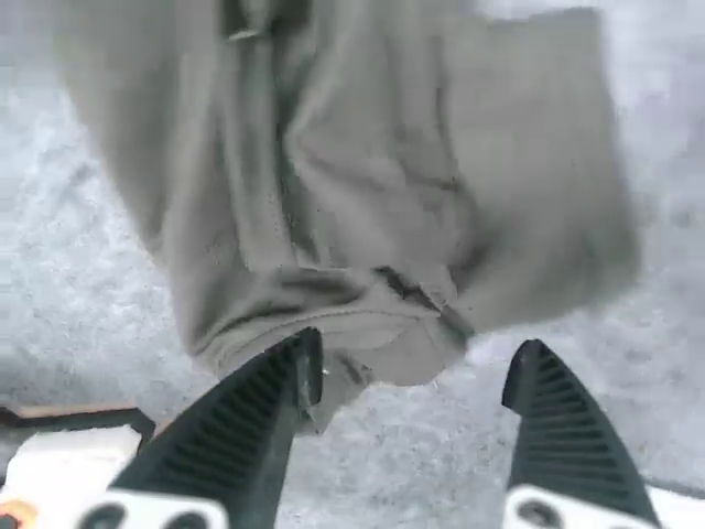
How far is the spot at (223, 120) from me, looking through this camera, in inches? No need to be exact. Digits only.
7
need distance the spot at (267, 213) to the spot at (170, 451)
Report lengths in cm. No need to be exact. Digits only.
12
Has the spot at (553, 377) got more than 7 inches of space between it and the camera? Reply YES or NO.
NO
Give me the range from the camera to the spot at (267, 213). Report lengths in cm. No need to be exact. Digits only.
19
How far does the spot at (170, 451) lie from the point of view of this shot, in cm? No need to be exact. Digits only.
9
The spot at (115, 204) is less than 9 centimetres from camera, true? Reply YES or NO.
NO
